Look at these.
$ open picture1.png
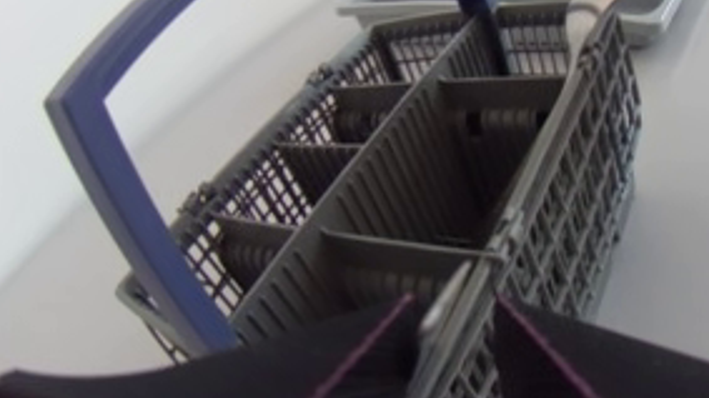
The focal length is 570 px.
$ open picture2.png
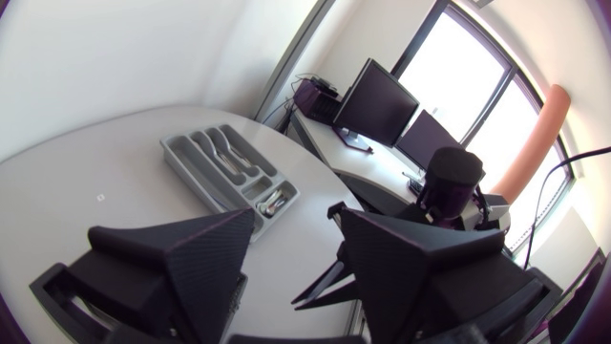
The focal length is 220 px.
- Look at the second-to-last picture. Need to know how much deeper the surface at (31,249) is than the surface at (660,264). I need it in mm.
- About 347 mm.
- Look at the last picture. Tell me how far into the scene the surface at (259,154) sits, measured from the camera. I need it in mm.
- About 702 mm.
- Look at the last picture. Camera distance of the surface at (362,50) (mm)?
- About 1929 mm.
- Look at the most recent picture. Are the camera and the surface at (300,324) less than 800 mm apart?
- Yes.
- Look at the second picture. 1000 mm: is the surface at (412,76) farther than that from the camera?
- Yes.
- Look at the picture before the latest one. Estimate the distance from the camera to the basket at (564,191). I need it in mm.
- About 196 mm.
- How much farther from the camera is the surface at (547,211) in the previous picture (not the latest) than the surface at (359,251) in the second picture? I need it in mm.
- 104 mm.
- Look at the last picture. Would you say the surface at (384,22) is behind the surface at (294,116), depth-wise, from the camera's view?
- Yes.
